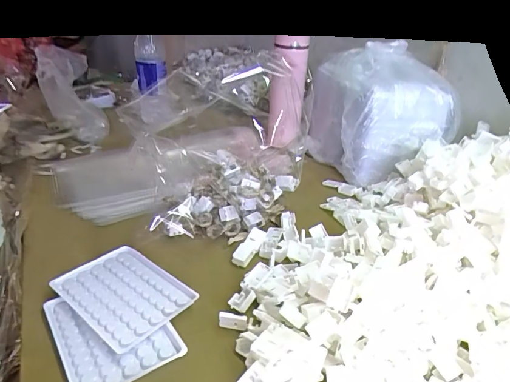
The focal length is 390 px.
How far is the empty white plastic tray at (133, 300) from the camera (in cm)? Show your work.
Endpoints: (49, 282), (199, 296)
Physical span ≈ 15.5 cm
Apparent span = √((199 − 49)² + (296 − 282)²) = 151 px
Depth = focal length × physical span ÷ apparent span = 390 × 15.5 ÷ 151 = 40.0 cm
